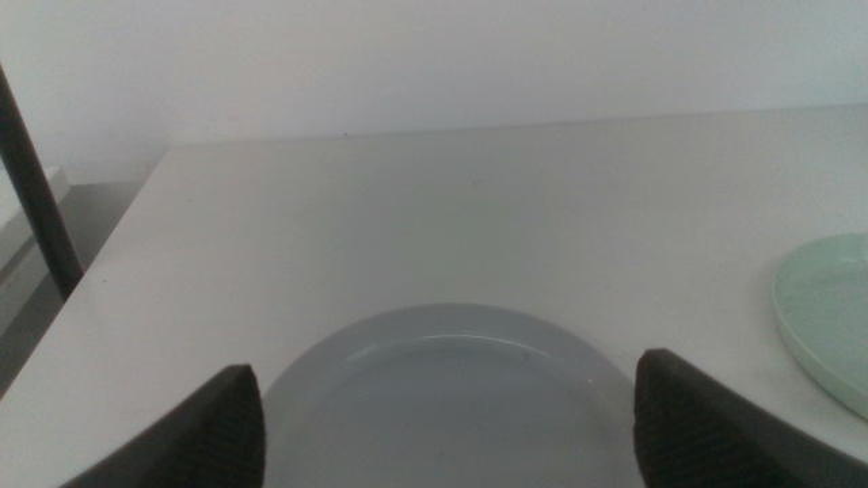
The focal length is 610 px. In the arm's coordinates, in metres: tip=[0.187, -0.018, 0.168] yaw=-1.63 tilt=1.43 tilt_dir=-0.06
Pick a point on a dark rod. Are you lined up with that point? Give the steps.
Dark rod: at (19, 156)
Spot straight below the gripper: below the picture
Error right in the picture: about -0.262 m
Error up in the picture: about 0.278 m
Picture right, in the arm's axes = (cos(yaw), sin(yaw)) = (cos(-1.63), sin(-1.63)) = (-0.059, -0.998)
Picture up, in the arm's axes = (-sin(yaw), cos(yaw)) = (0.998, -0.059)
Move = error right * picture right + error up * picture up = -0.262 * (-0.059, -0.998) + 0.278 * (0.998, -0.059) = (0.293, 0.245) m
New position = tip + move = (0.187, -0.018) + (0.293, 0.245) = (0.480, 0.227) m
Distance to move = sqrt(0.293^2 + 0.245^2) = 0.382 m
Lined up (within 0.02 m)? 0.382 >= 0.02, so no
